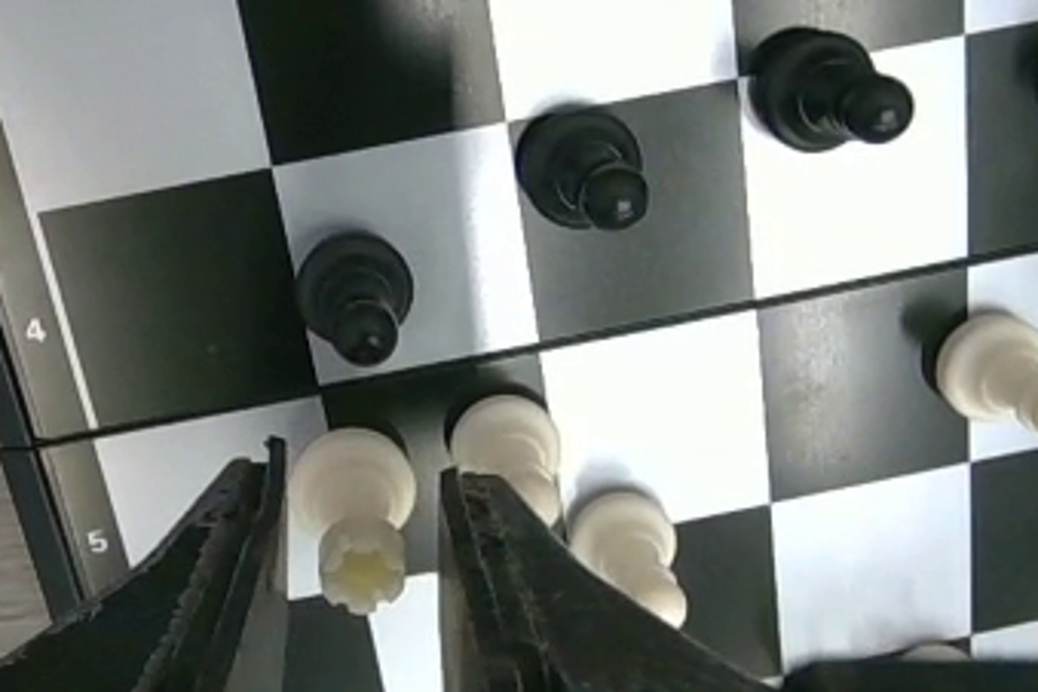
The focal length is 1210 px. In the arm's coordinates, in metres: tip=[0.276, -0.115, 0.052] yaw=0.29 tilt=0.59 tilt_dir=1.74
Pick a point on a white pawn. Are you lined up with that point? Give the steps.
White pawn: at (353, 491)
Spot straight below the gripper: (360, 457)
Gap right in the image ≈ -0.001 m
Gap up in the image ≈ -0.004 m
Image right, in the arm's axes = (cos(yaw), sin(yaw)) = (cos(0.29), sin(0.29)) = (0.958, 0.286)
Image up, in the arm's axes = (-sin(yaw), cos(yaw)) = (-0.286, 0.958)
Move = gap right · image right + gap up · image up = -0.001 · (0.958, 0.286) + (-0.004) · (-0.286, 0.958) = (0.000, -0.004) m
New position = tip + move = (0.276, -0.115) + (0.000, -0.004) = (0.276, -0.119) m
Distance to move = √(0.000² + (-0.004)²) = 0.004 m
Lined up (within 0.02 m)? 0.004 < 0.02, so yes
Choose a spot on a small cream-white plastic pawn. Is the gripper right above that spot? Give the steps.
Small cream-white plastic pawn: at (503, 433)
Spot straight below the gripper: (360, 457)
Gap right in the image ≈ 0.020 m
Gap up in the image ≈ 0.001 m
Image right, in the arm's axes = (cos(yaw), sin(yaw)) = (cos(0.29), sin(0.29)) = (0.958, 0.286)
Image up, in the arm's axes = (-sin(yaw), cos(yaw)) = (-0.286, 0.958)
Move = gap right · image right + gap up · image up = 0.020 · (0.958, 0.286) + 0.001 · (-0.286, 0.958) = (0.019, 0.007) m
New position = tip + move = (0.276, -0.115) + (0.019, 0.007) = (0.295, -0.108) m
Distance to move = √(0.019² + 0.007²) = 0.02025 m
Lined up (within 0.02 m)? 0.02025 ≥ 0.02, so no
